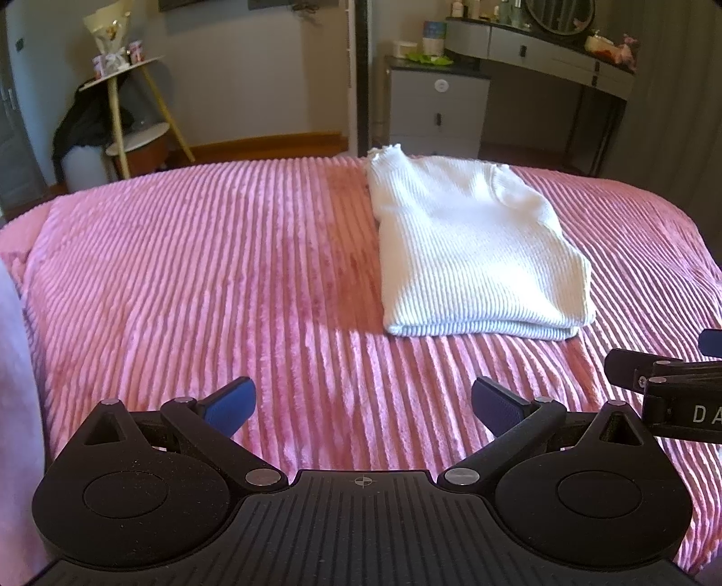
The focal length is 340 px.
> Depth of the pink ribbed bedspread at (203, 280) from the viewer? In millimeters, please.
Measured from the camera, the pink ribbed bedspread at (203, 280) is 322 millimeters away.
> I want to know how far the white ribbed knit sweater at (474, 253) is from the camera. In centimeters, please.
Looking through the camera, the white ribbed knit sweater at (474, 253) is about 28.6 centimeters away.
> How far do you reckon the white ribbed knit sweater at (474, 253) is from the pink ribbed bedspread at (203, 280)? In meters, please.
In the real scene, the white ribbed knit sweater at (474, 253) and the pink ribbed bedspread at (203, 280) are separated by 0.266 meters, point to point.
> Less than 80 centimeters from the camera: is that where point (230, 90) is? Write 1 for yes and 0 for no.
0
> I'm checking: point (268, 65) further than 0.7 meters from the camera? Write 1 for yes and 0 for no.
1
